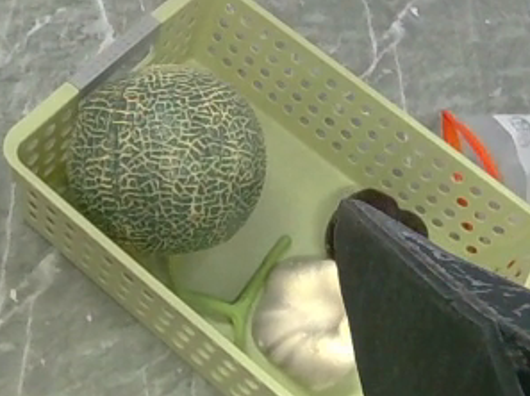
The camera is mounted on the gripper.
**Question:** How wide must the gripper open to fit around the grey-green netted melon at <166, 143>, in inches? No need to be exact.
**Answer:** Close to 4 in.

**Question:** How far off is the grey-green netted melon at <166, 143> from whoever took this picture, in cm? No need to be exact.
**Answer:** 37 cm or so.

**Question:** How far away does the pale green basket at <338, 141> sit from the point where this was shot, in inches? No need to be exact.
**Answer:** Roughly 20 in.

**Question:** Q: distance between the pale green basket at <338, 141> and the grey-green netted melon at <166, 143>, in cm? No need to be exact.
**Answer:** They're about 18 cm apart.

